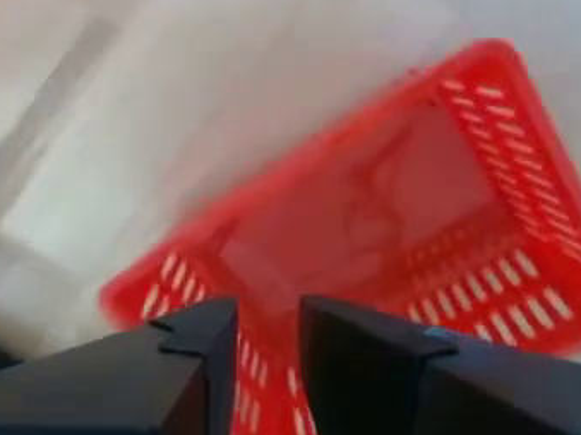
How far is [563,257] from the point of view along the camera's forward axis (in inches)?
8.61

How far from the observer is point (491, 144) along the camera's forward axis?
0.215 m

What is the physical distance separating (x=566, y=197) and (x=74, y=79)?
0.178 metres

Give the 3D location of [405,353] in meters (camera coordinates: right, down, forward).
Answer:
(0.013, 0.016, 0.067)

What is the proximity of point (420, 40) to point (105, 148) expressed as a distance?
128 mm

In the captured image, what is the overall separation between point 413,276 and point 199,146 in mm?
108

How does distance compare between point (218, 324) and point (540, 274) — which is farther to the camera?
point (540, 274)

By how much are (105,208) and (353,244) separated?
0.107 metres

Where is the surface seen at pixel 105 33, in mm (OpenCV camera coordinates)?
(-69, -69, 200)

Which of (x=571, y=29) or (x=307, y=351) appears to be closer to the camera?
(x=307, y=351)

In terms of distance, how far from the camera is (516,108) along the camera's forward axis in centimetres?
17.9

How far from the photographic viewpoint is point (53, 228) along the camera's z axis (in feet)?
0.749

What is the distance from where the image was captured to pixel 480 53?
169 millimetres

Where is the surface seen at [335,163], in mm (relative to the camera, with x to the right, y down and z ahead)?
(17, -22, 227)

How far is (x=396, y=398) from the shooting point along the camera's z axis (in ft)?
0.218

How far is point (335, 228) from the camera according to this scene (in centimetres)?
23.8

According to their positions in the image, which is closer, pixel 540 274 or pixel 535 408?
pixel 535 408

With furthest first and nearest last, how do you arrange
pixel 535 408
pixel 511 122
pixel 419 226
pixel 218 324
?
pixel 419 226 > pixel 511 122 > pixel 218 324 > pixel 535 408

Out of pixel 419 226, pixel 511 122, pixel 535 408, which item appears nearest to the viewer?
pixel 535 408

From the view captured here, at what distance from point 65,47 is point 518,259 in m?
0.198

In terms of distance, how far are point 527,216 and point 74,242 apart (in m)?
0.186

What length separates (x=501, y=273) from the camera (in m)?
0.238

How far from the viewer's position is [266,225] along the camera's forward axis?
0.768ft
